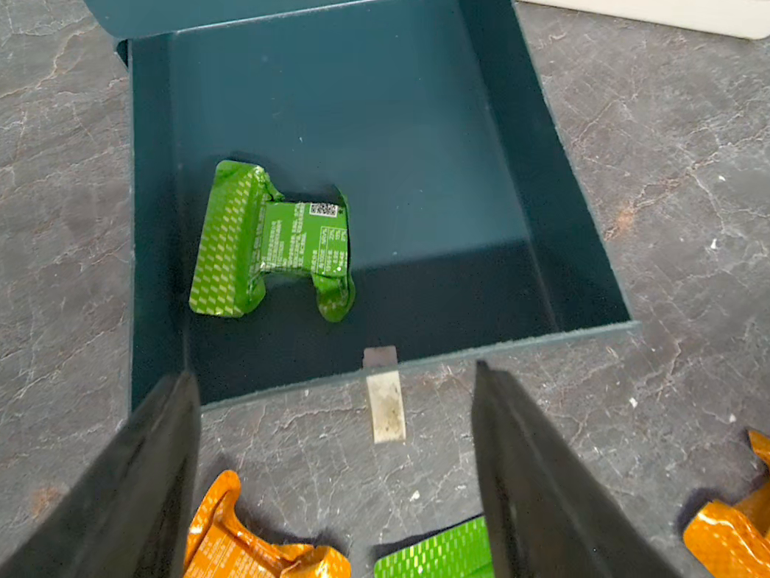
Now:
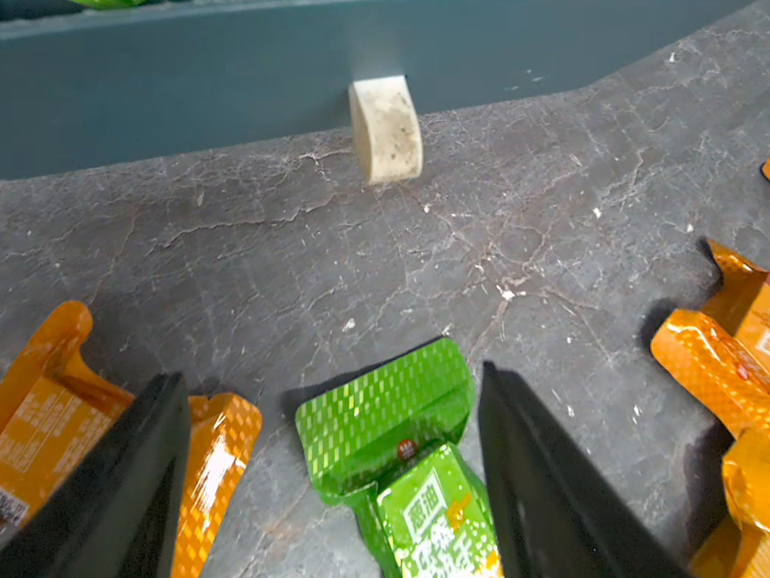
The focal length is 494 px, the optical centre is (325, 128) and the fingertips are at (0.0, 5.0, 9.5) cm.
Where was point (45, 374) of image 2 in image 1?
[214, 522]
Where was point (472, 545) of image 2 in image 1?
out of view
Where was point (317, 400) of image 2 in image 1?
[391, 557]
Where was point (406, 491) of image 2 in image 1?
out of view
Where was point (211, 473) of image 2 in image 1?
out of view
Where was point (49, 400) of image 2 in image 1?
[217, 541]
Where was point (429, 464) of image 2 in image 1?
out of view
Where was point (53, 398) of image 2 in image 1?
[219, 540]
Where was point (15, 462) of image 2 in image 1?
out of view
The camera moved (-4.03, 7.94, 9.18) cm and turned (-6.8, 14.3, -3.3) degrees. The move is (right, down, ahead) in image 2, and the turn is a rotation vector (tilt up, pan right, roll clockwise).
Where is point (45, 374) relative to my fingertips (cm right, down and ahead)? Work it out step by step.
Match in image 1: (214, 522)
Lens distortion: small, but non-square pixels can throw off triangulation
Depth ≈ 15.5 cm
Right of the camera ≈ -8.8 cm
Down from the camera ≈ 7.3 cm
Offset = (right, down, depth) - fingertips = (-8.8, 7.3, 15.5) - (0.0, 5.0, 9.5) = (-8.8, 2.3, 6.0) cm
If I closed now, would that point be between the fingertips? no
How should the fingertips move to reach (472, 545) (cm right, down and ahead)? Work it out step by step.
Match in image 1: out of view, so can't triangulate
Depth ≈ 16.1 cm
Right of the camera ≈ 4.8 cm
Down from the camera ≈ 12.8 cm
Offset = (right, down, depth) - fingertips = (4.8, 12.8, 16.1) - (0.0, 5.0, 9.5) = (4.8, 7.8, 6.6) cm
If I closed now, would that point be between the fingertips? no
